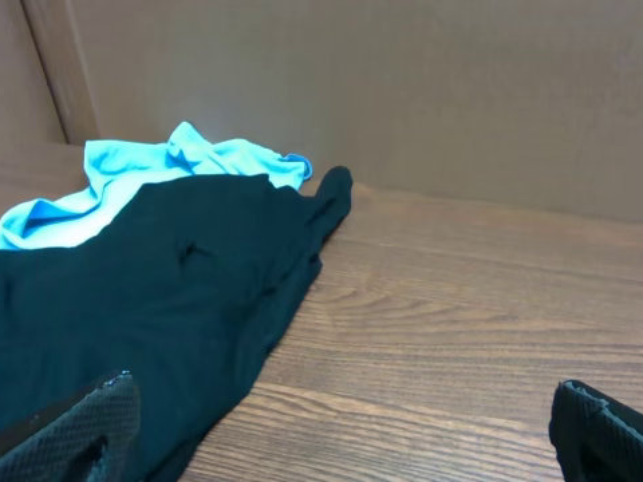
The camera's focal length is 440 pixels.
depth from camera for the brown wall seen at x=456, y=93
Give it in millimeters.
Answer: 525
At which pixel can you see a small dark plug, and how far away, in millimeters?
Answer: Not in this picture
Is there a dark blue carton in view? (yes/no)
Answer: No
